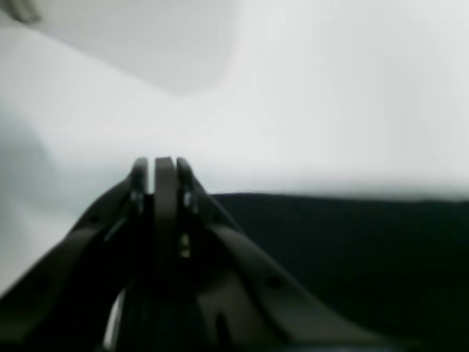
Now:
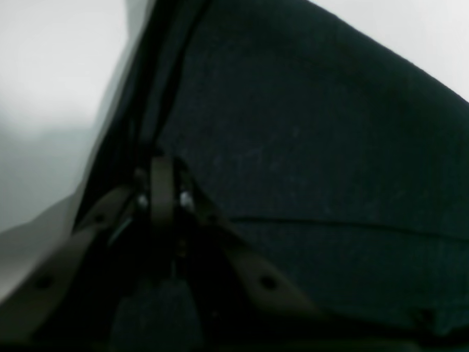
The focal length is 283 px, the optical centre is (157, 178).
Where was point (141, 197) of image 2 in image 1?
on the gripper
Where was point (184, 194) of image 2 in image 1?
on the gripper
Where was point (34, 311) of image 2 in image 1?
on the gripper
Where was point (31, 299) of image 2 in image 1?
on the gripper
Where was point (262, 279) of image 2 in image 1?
on the gripper
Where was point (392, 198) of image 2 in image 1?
hidden
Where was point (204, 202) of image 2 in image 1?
on the gripper
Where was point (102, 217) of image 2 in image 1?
on the gripper
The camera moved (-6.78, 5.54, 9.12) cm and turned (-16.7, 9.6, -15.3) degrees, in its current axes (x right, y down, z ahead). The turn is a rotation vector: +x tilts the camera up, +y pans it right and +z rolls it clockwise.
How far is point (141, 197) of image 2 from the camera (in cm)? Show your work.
Match in image 1: it moves with the camera, so can't triangulate
Depth ~ 9.7 cm
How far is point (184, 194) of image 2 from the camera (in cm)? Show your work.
Match in image 1: it moves with the camera, so can't triangulate
Depth ~ 9.7 cm
